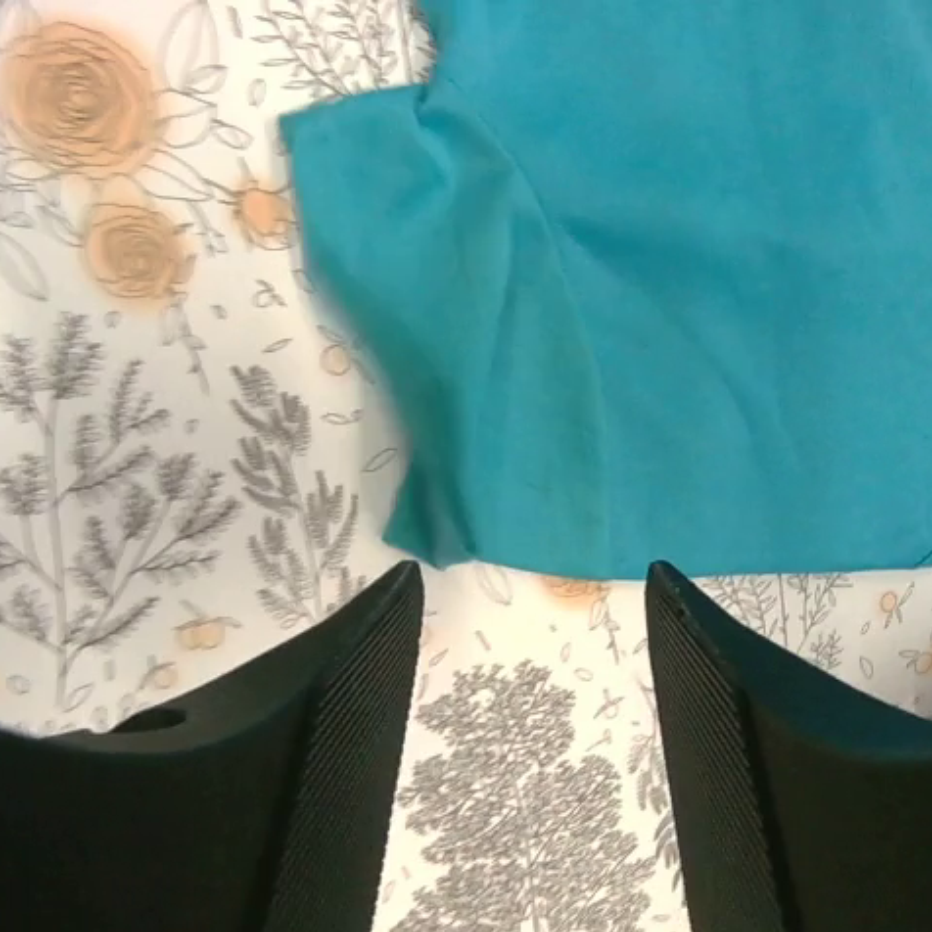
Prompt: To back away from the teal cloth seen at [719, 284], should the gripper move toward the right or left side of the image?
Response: left

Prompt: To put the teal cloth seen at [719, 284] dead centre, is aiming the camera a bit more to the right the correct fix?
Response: yes

